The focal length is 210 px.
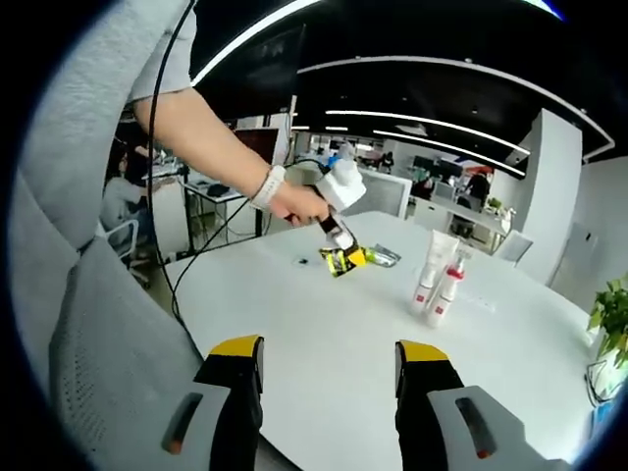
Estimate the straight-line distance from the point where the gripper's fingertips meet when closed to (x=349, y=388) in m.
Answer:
0.194

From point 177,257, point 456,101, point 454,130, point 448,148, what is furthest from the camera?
point 448,148

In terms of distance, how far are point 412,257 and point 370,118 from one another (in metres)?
5.274

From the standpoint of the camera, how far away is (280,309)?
38.3 cm

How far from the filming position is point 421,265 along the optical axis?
2.121ft

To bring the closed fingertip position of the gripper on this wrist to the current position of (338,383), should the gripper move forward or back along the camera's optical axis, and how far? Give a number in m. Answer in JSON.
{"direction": "forward", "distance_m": 0.128}

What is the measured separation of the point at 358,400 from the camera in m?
0.230

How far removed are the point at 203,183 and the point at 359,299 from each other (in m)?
0.734

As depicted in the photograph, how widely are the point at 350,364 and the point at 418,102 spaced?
4676mm

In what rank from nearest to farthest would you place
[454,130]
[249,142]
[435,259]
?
1. [435,259]
2. [249,142]
3. [454,130]

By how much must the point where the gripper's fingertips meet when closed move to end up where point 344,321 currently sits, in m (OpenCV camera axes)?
(0.023, 0.089, 0.251)

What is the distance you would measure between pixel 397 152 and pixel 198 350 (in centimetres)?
573.6

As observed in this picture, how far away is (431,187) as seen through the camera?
2277mm

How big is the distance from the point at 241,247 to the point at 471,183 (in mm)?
4460

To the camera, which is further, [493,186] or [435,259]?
[493,186]

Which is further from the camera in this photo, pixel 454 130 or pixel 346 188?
pixel 454 130

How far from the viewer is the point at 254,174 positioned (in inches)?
10.54

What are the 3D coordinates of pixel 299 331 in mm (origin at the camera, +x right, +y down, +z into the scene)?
(-48, 149, 341)

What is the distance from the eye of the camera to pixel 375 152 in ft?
16.578

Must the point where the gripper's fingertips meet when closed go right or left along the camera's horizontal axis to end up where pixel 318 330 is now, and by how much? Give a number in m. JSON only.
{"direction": "left", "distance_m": 0.027}

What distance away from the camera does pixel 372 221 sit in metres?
1.016

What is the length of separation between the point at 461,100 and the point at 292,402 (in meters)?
4.311

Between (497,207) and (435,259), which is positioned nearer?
(435,259)

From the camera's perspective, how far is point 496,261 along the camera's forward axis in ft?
2.670

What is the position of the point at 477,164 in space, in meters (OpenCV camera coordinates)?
(4.046, -2.211, 4.194)

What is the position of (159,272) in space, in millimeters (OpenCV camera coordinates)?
(-1487, 231, 1385)

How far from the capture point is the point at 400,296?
47.2cm
